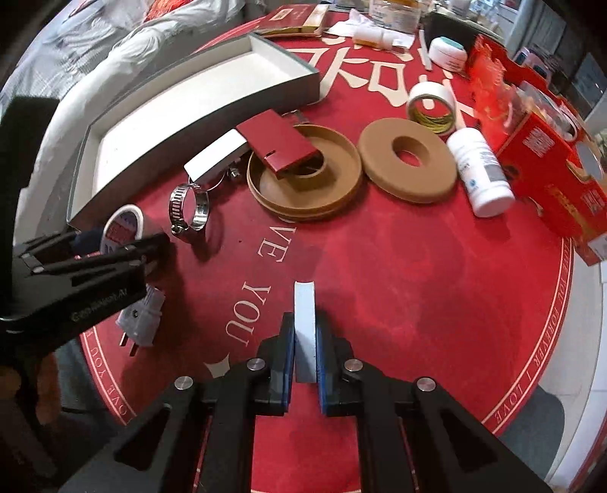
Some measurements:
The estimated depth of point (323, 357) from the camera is 7.9 cm.
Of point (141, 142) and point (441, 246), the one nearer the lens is point (441, 246).
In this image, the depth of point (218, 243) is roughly 15.7 cm.
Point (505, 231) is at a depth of 14.9 cm.
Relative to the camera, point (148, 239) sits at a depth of 13.1 cm.
